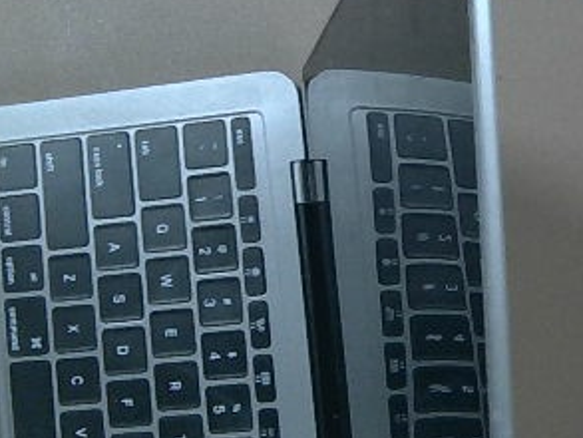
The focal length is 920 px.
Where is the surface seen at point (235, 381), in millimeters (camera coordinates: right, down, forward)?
(-18, 53, 307)

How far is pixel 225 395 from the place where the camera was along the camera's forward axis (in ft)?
1.011

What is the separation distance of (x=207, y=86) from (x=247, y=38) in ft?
0.178

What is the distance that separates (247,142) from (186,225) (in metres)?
0.034

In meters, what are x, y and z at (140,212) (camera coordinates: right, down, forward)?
(-0.049, -0.002, 0.315)

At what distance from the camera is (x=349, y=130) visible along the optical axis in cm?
29.0

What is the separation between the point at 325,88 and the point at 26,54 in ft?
0.475

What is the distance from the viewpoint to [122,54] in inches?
14.55

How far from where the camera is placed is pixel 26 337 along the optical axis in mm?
327

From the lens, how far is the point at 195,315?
31.1 centimetres

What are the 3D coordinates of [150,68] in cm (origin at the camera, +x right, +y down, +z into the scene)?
(-5.4, -5.8, 36.6)

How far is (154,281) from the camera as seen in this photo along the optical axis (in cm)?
31.4

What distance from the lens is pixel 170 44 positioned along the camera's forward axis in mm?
364

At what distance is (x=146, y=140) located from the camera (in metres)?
0.314

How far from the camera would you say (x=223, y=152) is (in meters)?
0.306

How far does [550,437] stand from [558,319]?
0.136 feet
